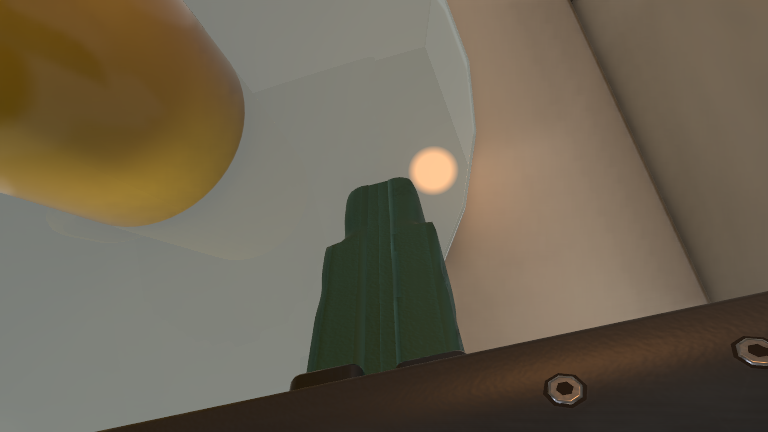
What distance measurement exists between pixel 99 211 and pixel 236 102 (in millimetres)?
55

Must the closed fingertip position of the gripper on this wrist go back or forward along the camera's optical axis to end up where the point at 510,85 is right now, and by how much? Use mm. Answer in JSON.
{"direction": "forward", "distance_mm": 26}

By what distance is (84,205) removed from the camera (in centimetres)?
14.3

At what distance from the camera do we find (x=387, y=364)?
0.279ft

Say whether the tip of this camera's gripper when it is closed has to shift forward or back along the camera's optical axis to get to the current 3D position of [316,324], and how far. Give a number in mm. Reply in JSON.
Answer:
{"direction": "back", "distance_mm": 54}

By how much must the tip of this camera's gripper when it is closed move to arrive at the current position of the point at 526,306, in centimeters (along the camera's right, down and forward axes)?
(4.5, 3.1, 0.7)

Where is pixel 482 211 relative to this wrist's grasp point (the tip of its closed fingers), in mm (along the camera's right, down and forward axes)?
(32, 0, 16)

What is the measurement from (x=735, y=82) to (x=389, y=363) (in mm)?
101

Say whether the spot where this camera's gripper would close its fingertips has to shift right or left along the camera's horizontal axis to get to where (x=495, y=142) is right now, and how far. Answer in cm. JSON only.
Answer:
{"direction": "right", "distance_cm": 3.8}

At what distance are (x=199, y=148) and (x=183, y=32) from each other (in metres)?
0.03

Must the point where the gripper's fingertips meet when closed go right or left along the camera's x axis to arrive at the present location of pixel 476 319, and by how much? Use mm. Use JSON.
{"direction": "right", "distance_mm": 29}

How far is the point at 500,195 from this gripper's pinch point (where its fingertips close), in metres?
0.04

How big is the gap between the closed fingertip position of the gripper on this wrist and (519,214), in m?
0.05

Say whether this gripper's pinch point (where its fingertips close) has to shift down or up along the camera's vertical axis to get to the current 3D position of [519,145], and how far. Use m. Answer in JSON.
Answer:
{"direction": "up", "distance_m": 0.023}

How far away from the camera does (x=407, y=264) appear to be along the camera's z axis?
107 millimetres

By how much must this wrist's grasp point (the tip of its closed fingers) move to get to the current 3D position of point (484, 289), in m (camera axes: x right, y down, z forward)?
(0.032, 0.026, 0.010)

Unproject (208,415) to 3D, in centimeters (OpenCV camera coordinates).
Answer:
(-2.4, 2.7, 6.8)

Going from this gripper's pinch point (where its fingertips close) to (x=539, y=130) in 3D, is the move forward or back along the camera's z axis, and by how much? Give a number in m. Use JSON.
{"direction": "forward", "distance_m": 0.020}

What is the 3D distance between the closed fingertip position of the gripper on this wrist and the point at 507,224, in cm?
4.3

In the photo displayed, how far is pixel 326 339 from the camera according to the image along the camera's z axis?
94 millimetres
